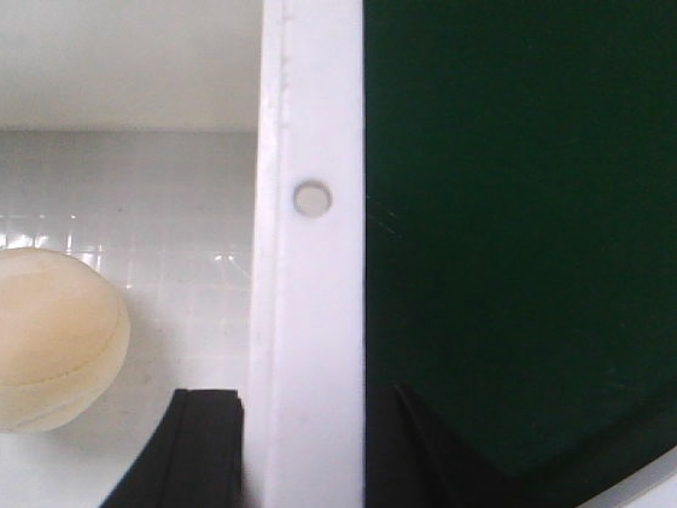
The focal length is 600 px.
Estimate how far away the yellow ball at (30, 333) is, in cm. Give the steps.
Real size: about 8.2 cm
Edge pixels: (30, 249), (30, 432)
Size in pixels = 432 - 249 = 183 px
Distance = focal length * real size / size in pixels = 600 * 8.2 / 183 = 26.9 cm
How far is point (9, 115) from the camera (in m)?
0.34
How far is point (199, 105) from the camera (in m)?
0.31
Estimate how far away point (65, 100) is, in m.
0.32
